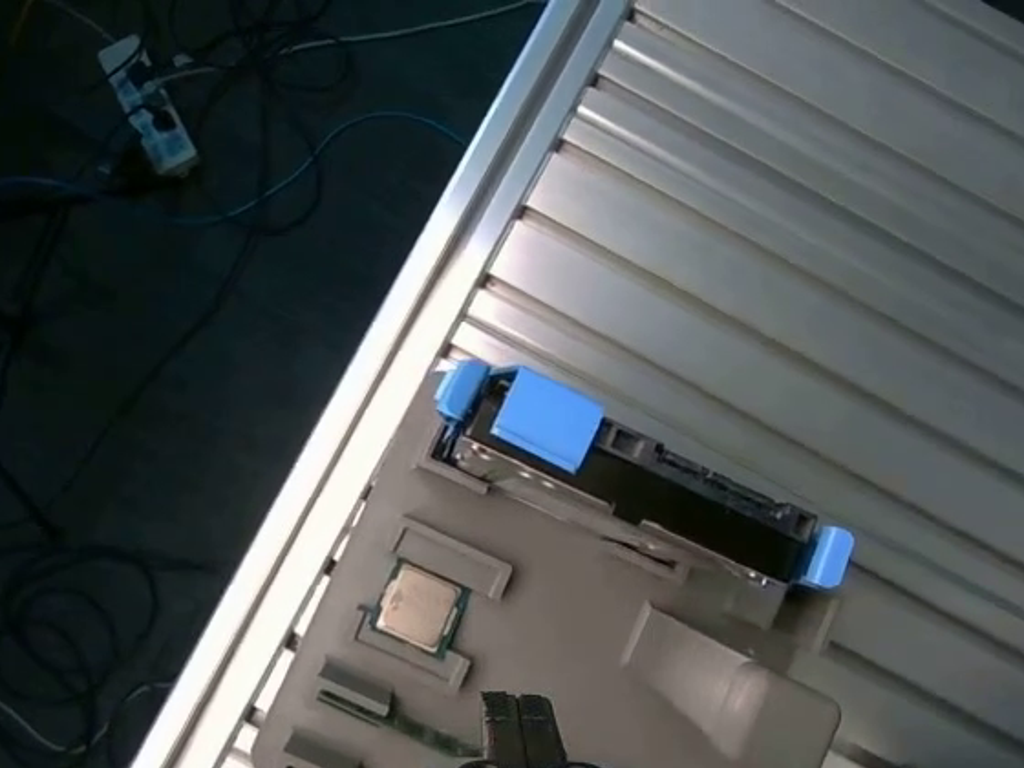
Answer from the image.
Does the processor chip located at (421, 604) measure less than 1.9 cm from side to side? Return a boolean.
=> false
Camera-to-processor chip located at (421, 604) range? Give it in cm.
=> 33.3 cm
